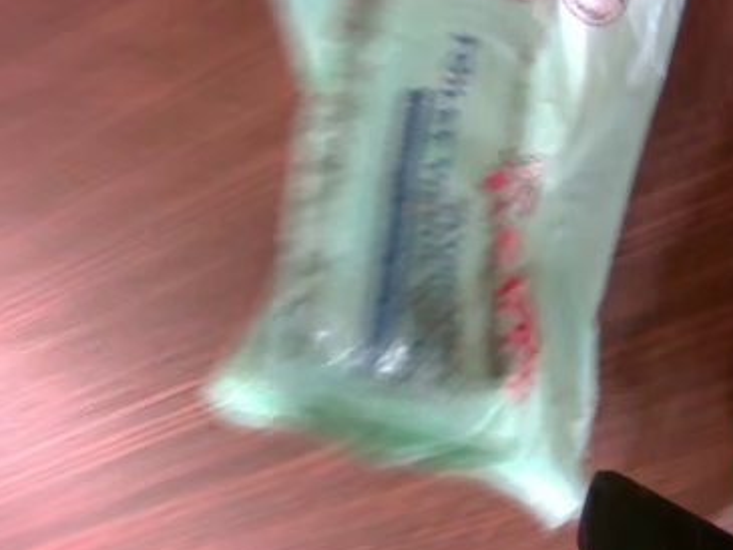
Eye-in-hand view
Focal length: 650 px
Relative to the camera, the spot at <81, 404> sits at a depth of 0.162 meters.
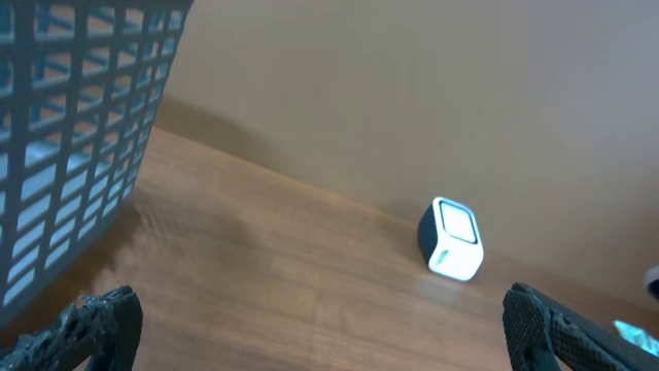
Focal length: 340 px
Relative to the camera, the spot at <194, 198> sits at a depth of 0.483 meters.
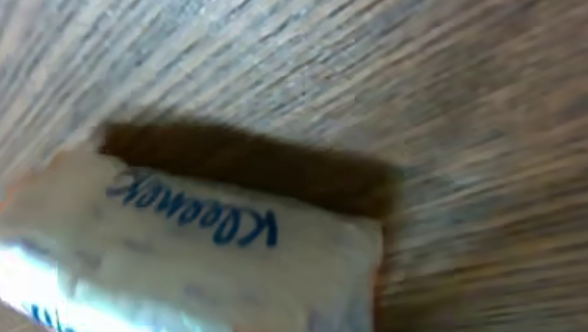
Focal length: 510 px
Relative to the camera, the spot at <77, 264> sits at a depth of 0.065 meters.
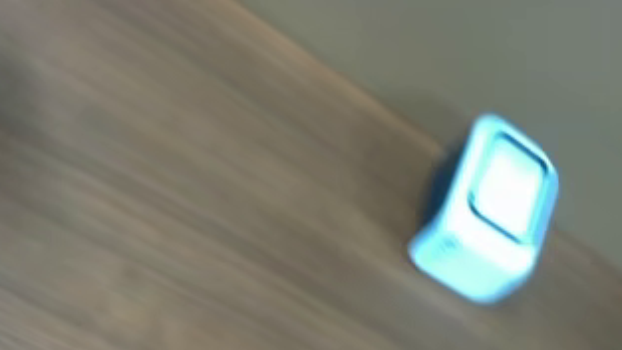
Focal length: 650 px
Relative to the camera, the spot at <167, 52> sits at a depth of 0.521 meters.
